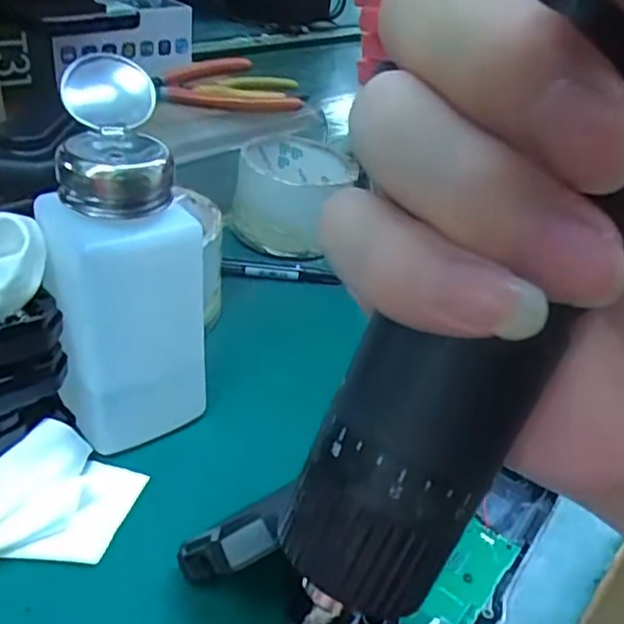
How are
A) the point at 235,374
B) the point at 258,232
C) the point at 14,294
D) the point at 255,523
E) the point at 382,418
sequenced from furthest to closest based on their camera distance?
the point at 258,232
the point at 235,374
the point at 14,294
the point at 255,523
the point at 382,418

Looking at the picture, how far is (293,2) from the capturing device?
1024 millimetres

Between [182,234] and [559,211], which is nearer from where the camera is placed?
[559,211]

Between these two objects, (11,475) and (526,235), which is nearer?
(526,235)

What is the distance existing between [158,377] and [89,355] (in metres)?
0.033

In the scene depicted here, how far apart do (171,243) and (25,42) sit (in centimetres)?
29.4

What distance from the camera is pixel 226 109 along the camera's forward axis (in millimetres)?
466

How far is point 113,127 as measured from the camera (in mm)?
234

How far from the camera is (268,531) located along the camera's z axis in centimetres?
18.5

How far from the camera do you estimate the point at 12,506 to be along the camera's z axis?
23.3 centimetres

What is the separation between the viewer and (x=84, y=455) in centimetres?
25.7

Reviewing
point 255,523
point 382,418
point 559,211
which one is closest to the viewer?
point 559,211

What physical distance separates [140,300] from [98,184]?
0.154 feet

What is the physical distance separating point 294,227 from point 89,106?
18.8 cm

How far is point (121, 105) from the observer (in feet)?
0.749

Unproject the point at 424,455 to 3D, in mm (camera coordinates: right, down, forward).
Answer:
(20, 25, 108)

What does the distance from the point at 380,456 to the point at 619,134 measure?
6.4 centimetres

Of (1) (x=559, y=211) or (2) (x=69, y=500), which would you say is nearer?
(1) (x=559, y=211)

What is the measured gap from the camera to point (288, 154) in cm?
45.7

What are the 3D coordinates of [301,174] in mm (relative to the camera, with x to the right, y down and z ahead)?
(-8, -103, 466)

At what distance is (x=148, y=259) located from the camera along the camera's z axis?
0.231m

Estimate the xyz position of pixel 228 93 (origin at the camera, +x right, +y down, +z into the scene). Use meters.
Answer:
(-0.064, -0.169, 0.482)

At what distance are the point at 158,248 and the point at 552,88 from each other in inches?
6.68
